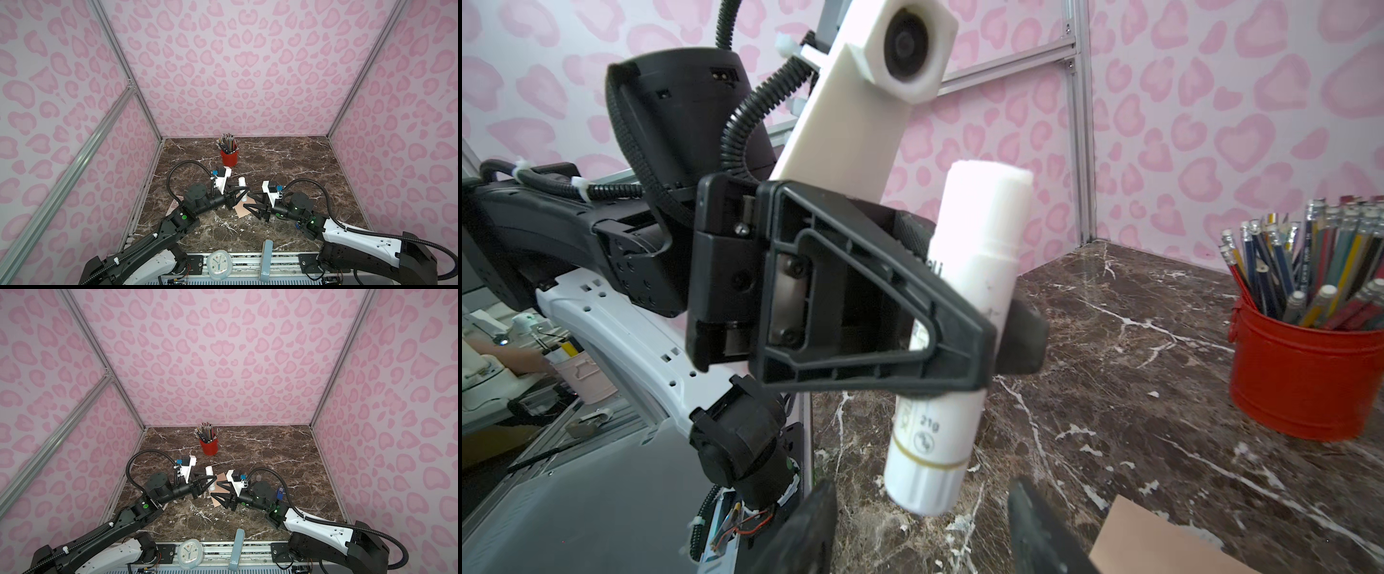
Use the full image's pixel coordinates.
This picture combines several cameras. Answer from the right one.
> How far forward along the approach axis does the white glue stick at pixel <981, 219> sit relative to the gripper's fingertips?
Around 1.6cm to go.
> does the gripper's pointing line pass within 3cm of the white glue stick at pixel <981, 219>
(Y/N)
N
